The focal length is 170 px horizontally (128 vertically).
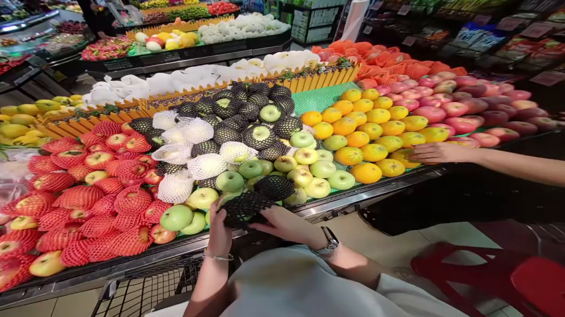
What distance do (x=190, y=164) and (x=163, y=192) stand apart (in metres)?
0.125

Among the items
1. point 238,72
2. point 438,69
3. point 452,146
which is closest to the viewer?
point 452,146

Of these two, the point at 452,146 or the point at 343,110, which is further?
the point at 343,110

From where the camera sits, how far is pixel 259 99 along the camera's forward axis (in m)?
0.628

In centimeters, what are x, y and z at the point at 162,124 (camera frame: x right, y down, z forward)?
(-41.1, -15.4, 51.6)

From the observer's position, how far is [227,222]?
12.58 inches

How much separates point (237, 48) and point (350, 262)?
278.9 cm

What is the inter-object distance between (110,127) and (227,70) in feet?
2.086

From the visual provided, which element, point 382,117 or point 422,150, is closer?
point 422,150

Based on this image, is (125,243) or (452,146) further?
(452,146)

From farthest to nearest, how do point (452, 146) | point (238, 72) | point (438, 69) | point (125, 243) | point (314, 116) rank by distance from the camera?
point (438, 69)
point (238, 72)
point (314, 116)
point (452, 146)
point (125, 243)

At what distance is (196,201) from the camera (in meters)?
0.441

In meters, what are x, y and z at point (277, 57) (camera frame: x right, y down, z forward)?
(-0.035, -0.851, 1.033)

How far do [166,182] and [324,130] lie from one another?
56.4 centimetres

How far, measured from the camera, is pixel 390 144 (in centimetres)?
64.2

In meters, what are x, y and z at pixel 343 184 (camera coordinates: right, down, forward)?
(0.182, 0.103, 0.569)

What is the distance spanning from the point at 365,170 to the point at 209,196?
0.480m

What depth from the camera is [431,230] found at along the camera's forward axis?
1.557 metres

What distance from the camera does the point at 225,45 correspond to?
188.0cm

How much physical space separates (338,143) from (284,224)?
44.4cm

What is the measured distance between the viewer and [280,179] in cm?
47.4

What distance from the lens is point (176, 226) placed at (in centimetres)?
39.4

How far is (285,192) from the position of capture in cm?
45.9
